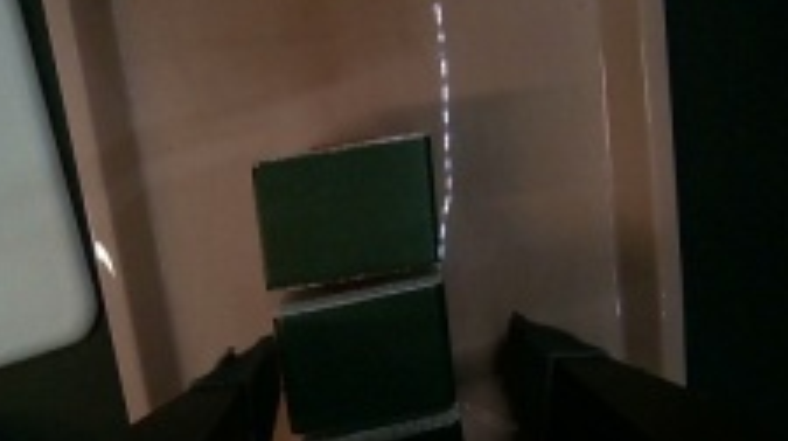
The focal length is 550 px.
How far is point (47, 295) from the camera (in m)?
0.15
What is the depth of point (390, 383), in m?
0.12
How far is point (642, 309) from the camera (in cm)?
15.7
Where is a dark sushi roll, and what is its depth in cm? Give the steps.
Pixel: (365, 369)
Endpoints: (286, 374), (448, 344)
Apparent span = sqrt((448 - 286)**2 + (374 - 344)**2) = 165 px
Real span ~ 3.7 cm
Depth = focal length * real span / apparent span = 550 * 3.7 / 165 = 12.3 cm
